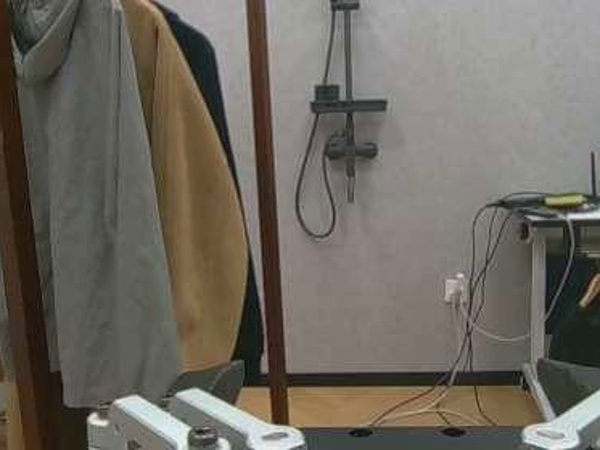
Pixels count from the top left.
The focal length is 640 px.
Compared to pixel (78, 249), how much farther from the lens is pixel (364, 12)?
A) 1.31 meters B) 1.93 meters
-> A
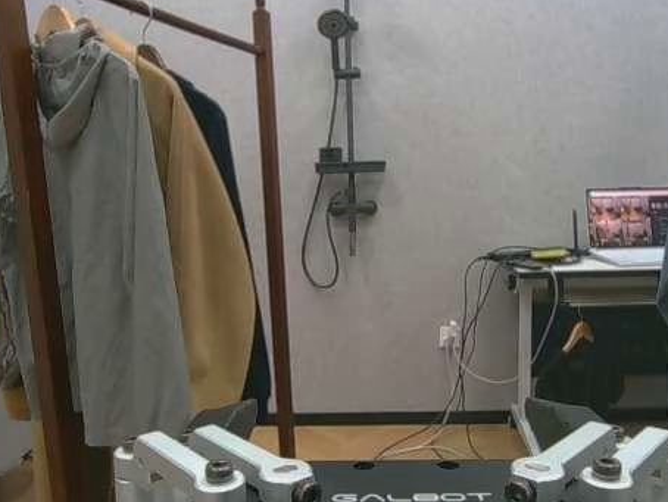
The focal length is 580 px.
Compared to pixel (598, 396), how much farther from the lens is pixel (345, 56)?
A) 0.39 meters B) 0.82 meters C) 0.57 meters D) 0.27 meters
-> A
